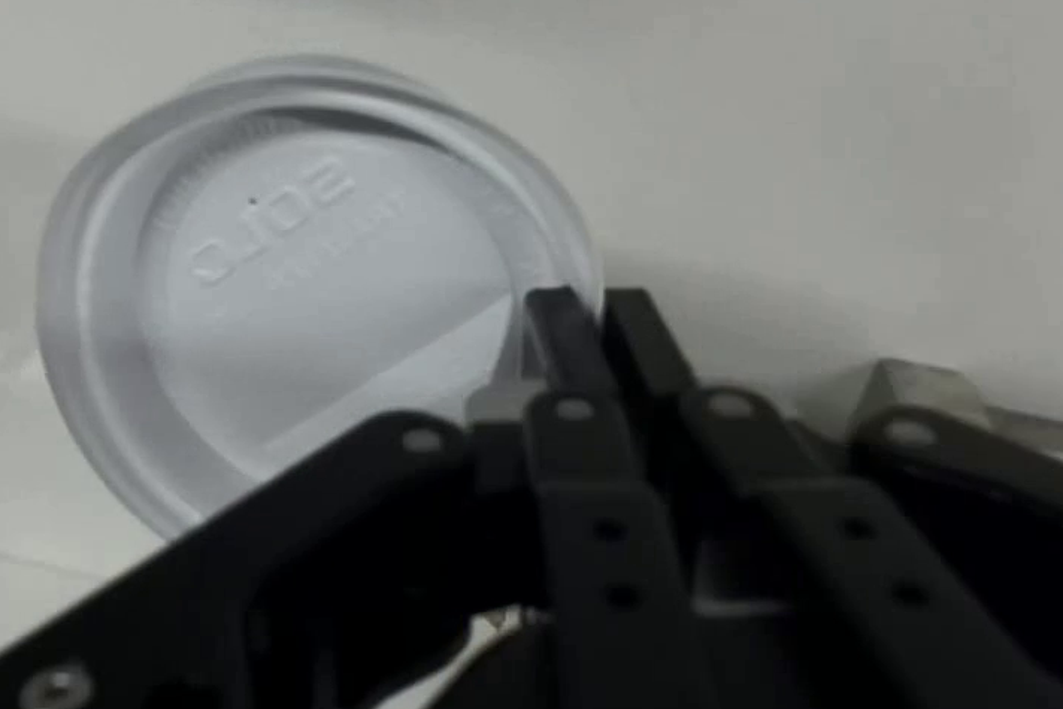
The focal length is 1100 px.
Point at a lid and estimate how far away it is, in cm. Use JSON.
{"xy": [308, 230], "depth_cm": 18.7}
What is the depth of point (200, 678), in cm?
8.8
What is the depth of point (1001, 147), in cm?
27.5
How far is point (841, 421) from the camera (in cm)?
32.4
